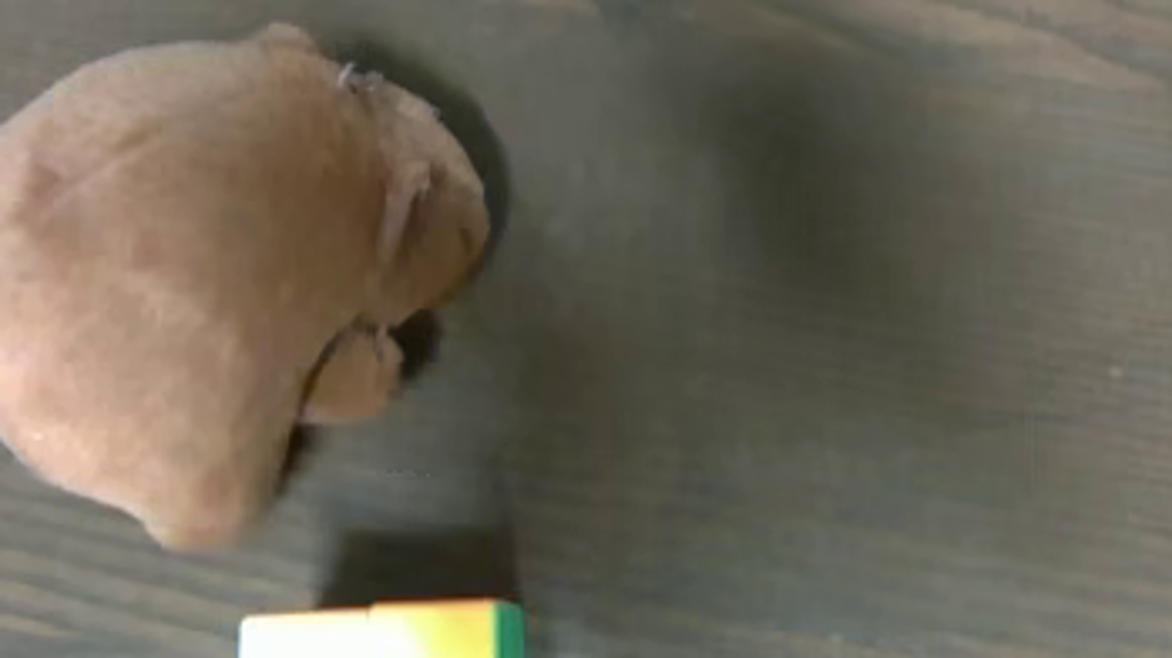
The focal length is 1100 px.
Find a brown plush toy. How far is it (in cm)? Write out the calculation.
Location: (166, 260)
Edge pixels: (0, 432), (388, 85)
Size in pixels = √((388 - 0)² + (432 - 85)²) = 521 px
True size ≈ 9.9 cm
Depth = focal length × true size / size in pixels = 1100 × 9.9 / 521 = 20.9 cm
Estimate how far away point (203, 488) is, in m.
0.218
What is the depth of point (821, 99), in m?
0.296
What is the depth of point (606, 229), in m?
0.284
